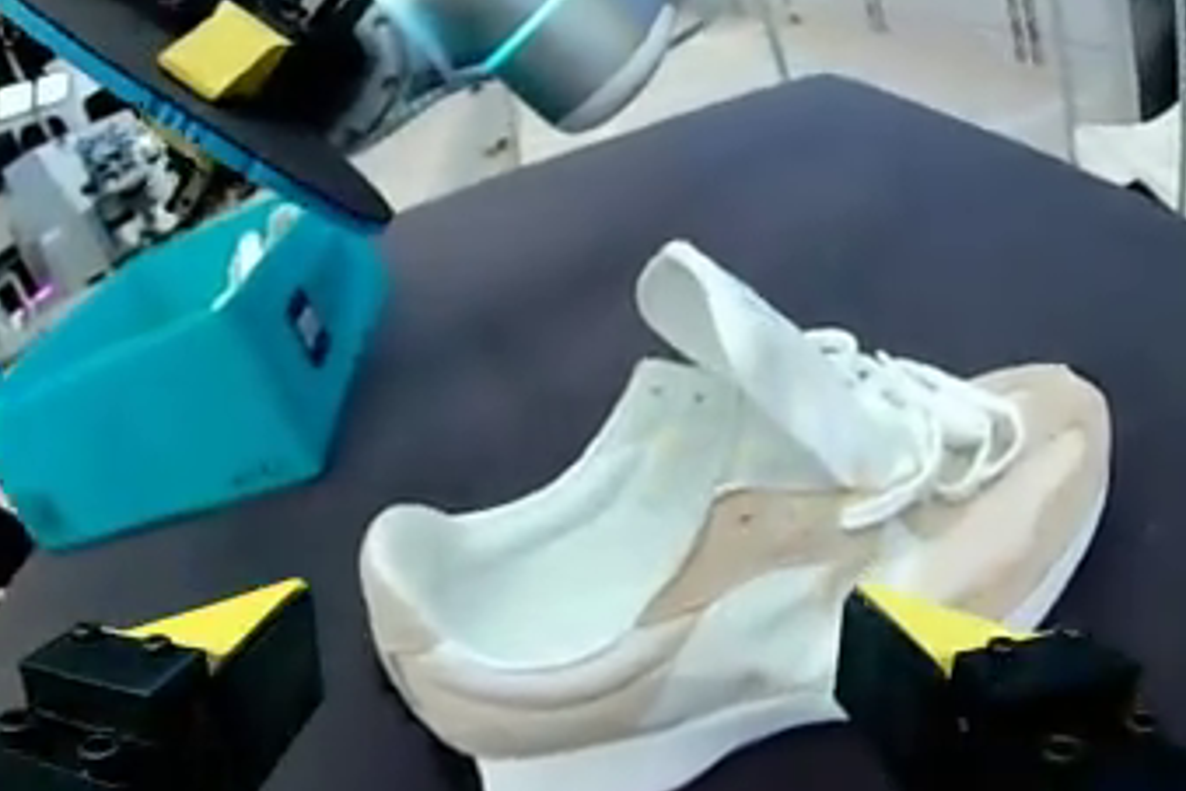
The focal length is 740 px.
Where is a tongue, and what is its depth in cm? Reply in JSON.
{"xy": [725, 334], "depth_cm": 17.2}
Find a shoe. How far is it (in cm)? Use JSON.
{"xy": [579, 610], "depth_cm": 22.6}
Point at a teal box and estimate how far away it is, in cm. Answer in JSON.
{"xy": [166, 400], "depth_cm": 44.4}
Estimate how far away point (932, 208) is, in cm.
54.5
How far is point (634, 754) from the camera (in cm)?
21.7
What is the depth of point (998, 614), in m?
0.205
